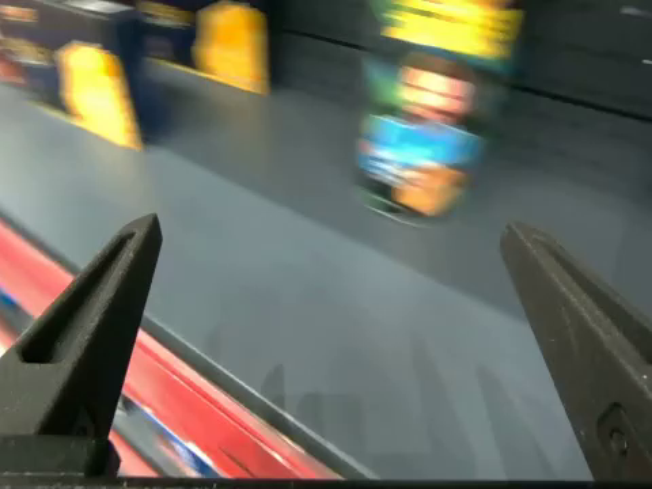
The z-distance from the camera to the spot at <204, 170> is 0.334 metres.
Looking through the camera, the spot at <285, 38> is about 0.412 metres away.
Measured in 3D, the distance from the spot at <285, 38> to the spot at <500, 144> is 0.215 metres.
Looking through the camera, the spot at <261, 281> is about 0.261 metres away.
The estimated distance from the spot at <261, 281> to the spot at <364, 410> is 0.094 metres.
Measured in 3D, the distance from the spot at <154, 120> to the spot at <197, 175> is 0.067 metres.
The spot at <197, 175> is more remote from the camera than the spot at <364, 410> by 0.118 metres.
